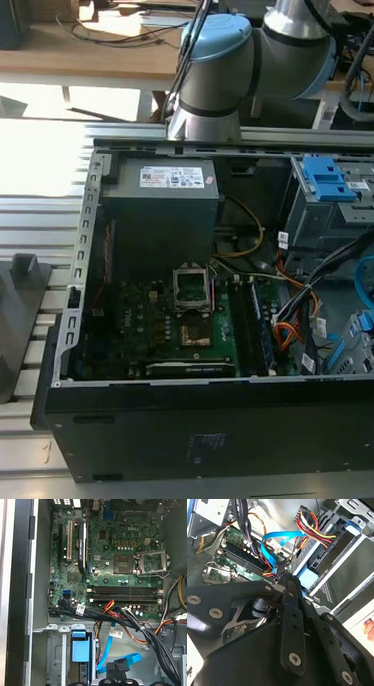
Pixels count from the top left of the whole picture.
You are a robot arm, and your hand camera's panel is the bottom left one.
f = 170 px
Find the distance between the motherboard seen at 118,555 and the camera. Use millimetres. 376mm
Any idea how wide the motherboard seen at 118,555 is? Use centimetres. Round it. 24cm
